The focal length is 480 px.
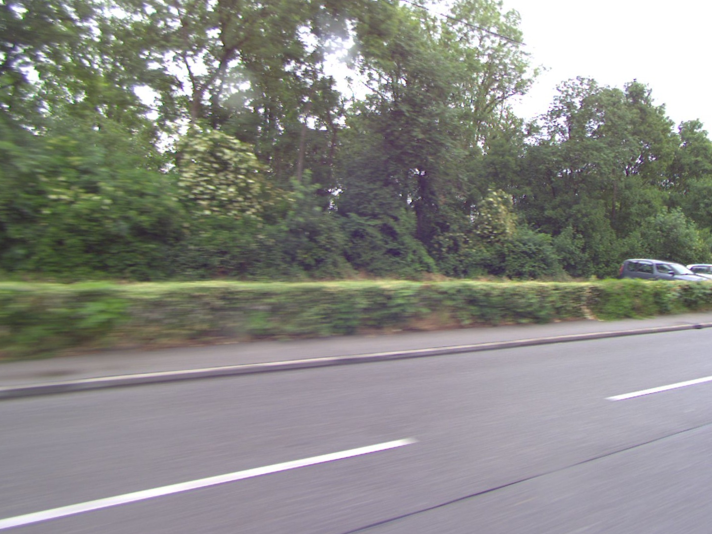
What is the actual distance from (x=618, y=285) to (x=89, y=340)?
13094 millimetres

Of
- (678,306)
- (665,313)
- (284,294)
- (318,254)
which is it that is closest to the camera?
(284,294)

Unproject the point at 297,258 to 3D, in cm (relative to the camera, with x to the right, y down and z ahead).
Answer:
(-270, -40, 2267)

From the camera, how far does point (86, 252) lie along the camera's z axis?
59.4ft

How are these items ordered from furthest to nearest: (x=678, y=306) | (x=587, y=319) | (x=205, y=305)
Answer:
1. (x=678, y=306)
2. (x=587, y=319)
3. (x=205, y=305)

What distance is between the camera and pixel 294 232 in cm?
2207

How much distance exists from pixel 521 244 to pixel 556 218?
646cm

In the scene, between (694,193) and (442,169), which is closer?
(442,169)

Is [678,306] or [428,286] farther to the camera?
[678,306]

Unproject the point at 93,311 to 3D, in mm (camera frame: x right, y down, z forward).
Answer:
(-3784, 616, 7160)

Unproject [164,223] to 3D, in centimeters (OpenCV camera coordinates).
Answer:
(-735, -162, 1893)

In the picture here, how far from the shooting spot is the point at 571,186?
120 feet

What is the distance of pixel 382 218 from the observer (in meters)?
25.4

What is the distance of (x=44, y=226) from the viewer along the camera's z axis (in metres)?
17.3

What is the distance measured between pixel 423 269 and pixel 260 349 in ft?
64.8

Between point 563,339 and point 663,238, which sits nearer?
point 563,339

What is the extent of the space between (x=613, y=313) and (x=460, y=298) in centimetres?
555

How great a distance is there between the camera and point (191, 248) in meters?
19.7

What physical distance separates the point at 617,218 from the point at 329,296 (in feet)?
119

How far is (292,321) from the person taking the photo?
857cm

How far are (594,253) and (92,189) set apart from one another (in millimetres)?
31365

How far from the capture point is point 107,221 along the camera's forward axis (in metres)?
17.9

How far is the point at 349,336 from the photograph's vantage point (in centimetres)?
909
